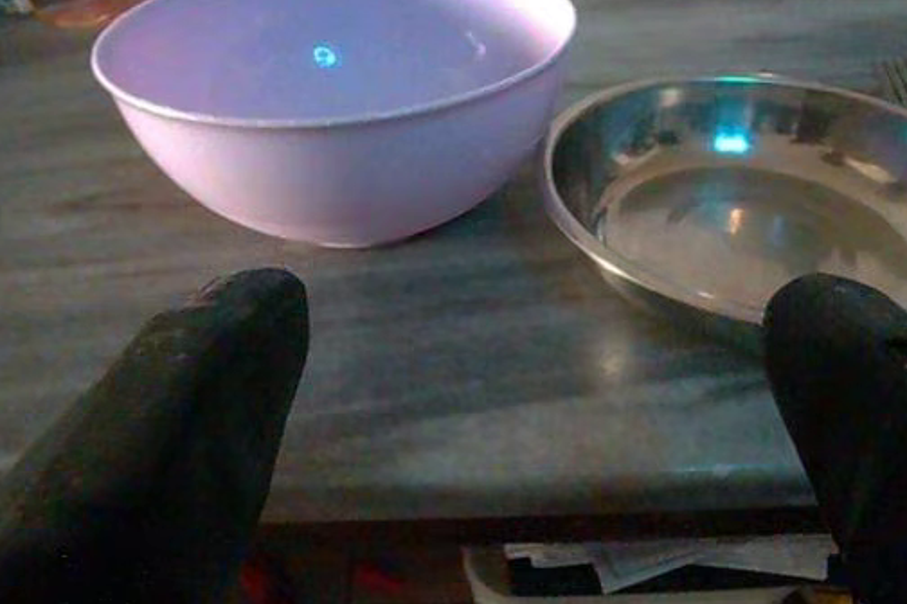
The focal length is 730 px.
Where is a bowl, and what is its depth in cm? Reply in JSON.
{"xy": [333, 88], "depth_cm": 28.2}
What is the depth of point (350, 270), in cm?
23.2
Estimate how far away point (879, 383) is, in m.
0.075
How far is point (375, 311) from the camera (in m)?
0.217
